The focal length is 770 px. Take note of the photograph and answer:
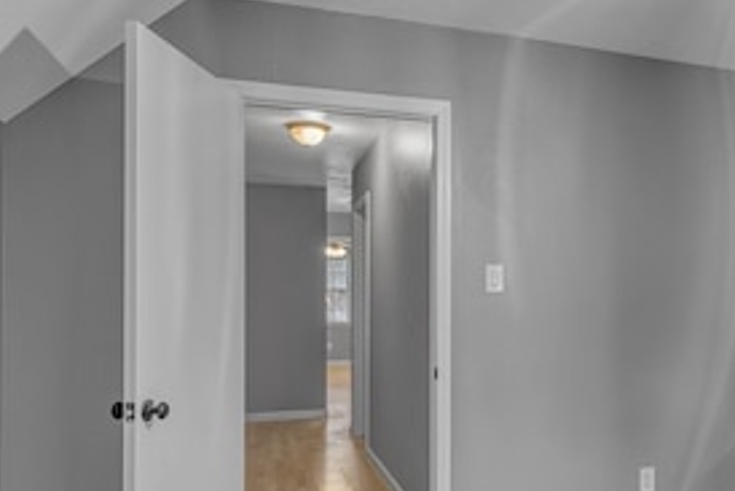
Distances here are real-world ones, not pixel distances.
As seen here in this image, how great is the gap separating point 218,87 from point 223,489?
4.83ft

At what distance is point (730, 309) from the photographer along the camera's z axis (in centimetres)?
349

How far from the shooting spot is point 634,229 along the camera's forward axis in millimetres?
3458

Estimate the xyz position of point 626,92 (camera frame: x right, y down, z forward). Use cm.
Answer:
(123, -73, 349)

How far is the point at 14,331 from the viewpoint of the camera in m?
3.05

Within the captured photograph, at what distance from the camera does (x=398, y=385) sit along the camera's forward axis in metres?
4.80

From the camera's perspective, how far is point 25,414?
3.03m

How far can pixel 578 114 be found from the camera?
3450 millimetres

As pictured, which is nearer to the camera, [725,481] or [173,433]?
[173,433]

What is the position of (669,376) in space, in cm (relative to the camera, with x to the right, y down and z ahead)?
(144, 63, 343)

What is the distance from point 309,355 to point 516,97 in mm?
5092

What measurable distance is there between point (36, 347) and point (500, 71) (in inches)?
82.2

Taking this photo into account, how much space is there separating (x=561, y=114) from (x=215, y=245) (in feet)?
5.24

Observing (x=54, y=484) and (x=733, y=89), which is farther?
(x=733, y=89)

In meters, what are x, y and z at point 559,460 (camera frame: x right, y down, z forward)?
(0.87, 0.98, 3.33)

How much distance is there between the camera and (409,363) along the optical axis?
14.5 ft

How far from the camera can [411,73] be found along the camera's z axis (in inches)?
131

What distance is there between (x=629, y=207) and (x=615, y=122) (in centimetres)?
41

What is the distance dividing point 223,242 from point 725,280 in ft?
7.55

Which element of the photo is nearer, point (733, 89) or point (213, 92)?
point (213, 92)

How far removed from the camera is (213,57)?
10.6 feet
